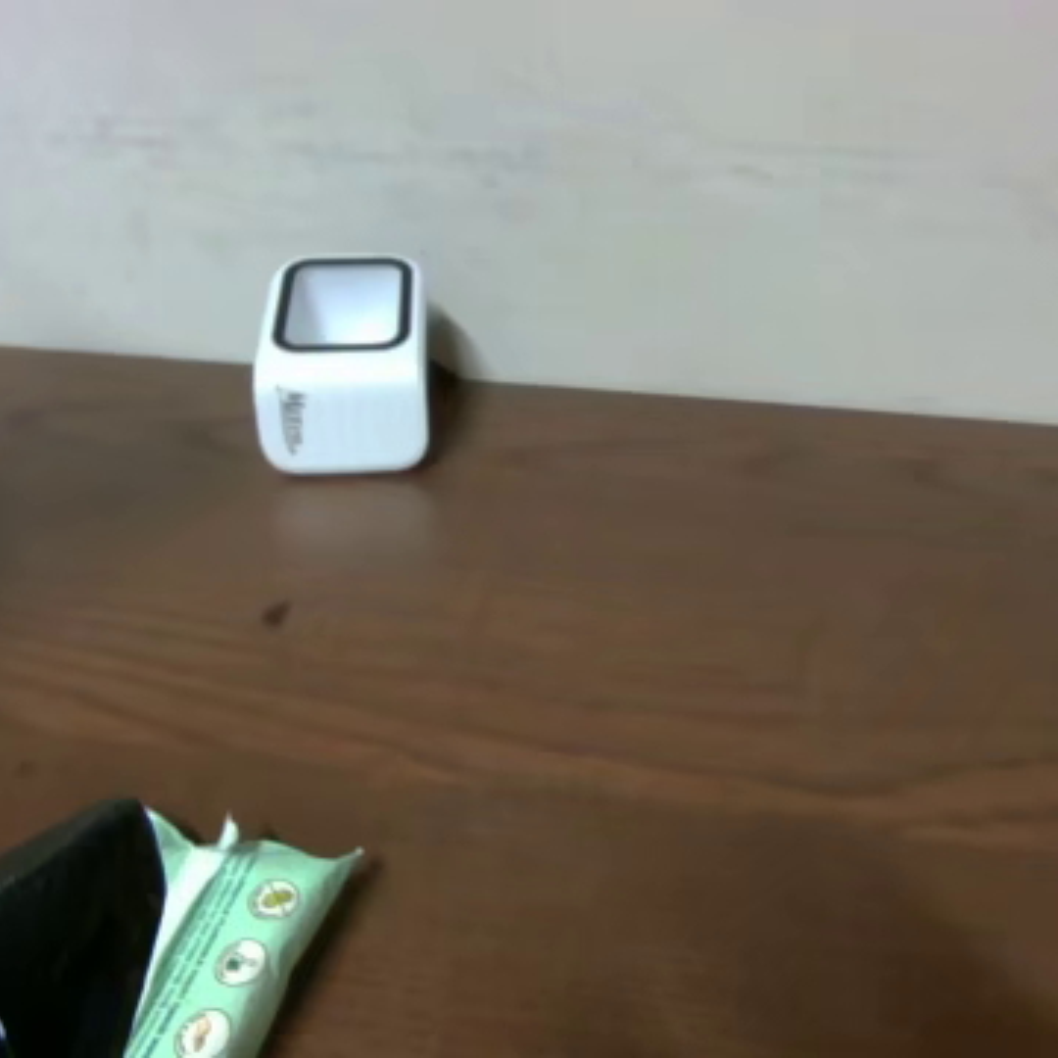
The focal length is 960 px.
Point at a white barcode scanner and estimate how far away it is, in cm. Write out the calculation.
Pixel: (342, 362)
Edge pixels: (254, 364), (427, 364)
Size in the image = 427 − 254 = 173 px
True size ≈ 8.8 cm
Depth = focal length × true size ÷ size in the image = 960 × 8.8 ÷ 173 = 48.8 cm
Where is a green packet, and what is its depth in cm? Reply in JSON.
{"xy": [251, 897], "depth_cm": 25.4}
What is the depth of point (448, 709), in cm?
35.8
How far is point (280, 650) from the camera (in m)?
0.387
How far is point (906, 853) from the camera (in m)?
0.306
